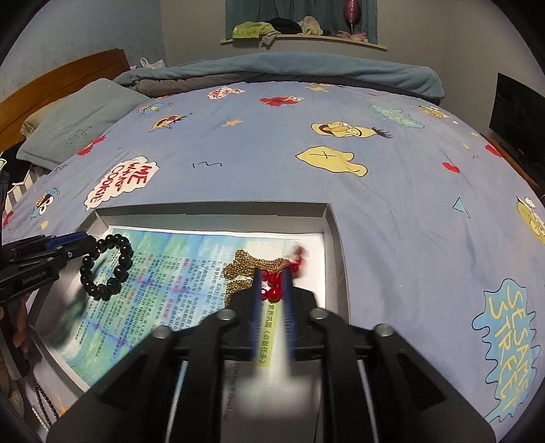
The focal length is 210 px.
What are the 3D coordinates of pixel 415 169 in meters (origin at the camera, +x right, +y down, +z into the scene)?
(0.220, -0.082, 0.253)

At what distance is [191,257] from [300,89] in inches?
29.36

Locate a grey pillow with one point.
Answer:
[78,119]

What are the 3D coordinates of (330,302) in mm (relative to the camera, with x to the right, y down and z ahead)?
(39, 51, 125)

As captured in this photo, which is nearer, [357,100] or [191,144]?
[191,144]

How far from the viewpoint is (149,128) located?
50.4 centimetres

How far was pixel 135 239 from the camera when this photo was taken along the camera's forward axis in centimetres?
20.2

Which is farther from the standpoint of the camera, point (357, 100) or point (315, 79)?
point (315, 79)

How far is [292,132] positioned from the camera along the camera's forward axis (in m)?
0.358

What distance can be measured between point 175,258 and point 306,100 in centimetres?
56.8

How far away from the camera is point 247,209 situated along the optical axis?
17.7 cm

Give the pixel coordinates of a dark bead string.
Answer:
(43, 399)

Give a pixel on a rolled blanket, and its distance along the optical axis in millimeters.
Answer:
(273, 72), 790 millimeters

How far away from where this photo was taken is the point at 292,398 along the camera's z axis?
0.300ft

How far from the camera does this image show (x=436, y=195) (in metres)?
0.209

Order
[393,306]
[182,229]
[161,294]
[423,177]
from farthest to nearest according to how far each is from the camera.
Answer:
[423,177]
[182,229]
[161,294]
[393,306]

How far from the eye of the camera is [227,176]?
268 mm

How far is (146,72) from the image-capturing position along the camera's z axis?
0.826 m

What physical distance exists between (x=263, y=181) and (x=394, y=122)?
0.392m

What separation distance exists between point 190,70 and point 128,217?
1.018 m
